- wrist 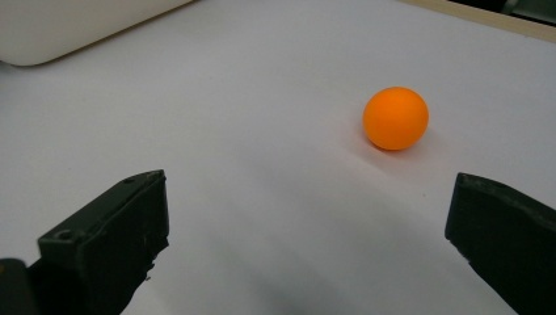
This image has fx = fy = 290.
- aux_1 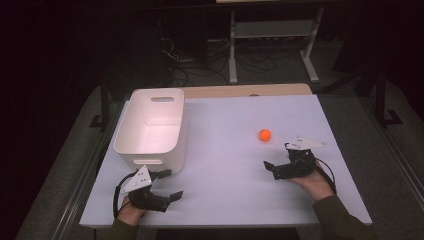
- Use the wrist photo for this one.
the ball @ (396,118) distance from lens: 172 millimeters
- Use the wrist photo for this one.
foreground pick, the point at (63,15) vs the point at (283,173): The point at (283,173)
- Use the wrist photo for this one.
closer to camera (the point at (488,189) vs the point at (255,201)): The point at (488,189)
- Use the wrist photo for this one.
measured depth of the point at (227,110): 221 millimeters
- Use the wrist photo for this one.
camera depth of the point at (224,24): 309 millimeters
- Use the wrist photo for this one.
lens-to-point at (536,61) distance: 251 millimeters
